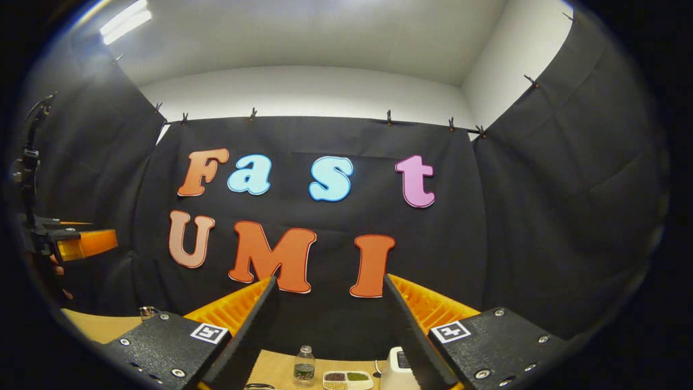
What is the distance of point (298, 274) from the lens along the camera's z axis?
2.188ft

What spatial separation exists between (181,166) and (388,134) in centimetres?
93.7

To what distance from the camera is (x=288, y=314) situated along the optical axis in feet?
2.07

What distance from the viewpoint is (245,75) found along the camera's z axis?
1.75 m

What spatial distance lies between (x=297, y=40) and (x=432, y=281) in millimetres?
2372

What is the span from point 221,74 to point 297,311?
2.52 metres

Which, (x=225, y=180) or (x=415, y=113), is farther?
(x=415, y=113)

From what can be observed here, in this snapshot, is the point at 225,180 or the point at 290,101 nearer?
the point at 225,180

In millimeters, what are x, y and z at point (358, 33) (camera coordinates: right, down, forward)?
(153, -1702, 1506)

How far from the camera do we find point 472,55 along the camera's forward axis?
152.7 cm

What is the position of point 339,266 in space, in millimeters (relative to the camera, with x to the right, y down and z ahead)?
(-19, 269, 692)

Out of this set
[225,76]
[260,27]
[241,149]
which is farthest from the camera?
[225,76]

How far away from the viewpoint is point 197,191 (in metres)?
0.74

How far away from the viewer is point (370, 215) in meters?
0.73

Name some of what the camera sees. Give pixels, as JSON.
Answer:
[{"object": "white appliance", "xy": [398, 361]}, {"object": "small bottle", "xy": [304, 365]}]

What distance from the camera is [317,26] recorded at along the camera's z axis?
4.652 feet

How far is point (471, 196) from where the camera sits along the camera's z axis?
0.79 m

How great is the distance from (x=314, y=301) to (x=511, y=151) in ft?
3.24
